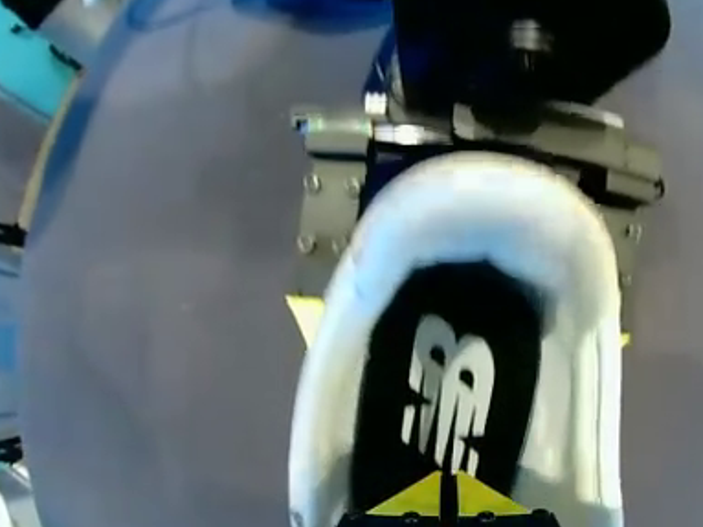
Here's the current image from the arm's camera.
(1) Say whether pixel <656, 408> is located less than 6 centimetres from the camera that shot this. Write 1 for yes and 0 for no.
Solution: 0
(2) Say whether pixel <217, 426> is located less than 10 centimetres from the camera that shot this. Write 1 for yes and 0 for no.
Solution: 0
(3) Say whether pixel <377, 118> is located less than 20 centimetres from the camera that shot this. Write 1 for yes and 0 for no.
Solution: 1
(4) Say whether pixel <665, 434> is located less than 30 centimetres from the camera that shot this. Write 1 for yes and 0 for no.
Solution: 1
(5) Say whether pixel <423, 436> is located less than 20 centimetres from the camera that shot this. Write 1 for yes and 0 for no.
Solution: 1
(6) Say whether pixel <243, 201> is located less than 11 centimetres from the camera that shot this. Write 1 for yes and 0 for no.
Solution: 0
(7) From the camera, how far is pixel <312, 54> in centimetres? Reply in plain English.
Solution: That's 22.6 centimetres.
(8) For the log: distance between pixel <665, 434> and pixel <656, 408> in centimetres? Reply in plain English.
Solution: Just about 1.6 centimetres.
